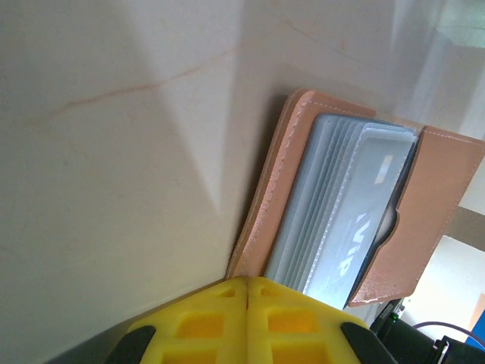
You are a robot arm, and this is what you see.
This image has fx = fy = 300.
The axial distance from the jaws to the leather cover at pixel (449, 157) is 66 mm.
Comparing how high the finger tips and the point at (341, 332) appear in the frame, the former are higher.
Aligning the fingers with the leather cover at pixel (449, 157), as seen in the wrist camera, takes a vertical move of 20 mm up.
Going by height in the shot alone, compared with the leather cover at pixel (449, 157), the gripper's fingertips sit lower.
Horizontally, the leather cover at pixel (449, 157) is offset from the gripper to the right.
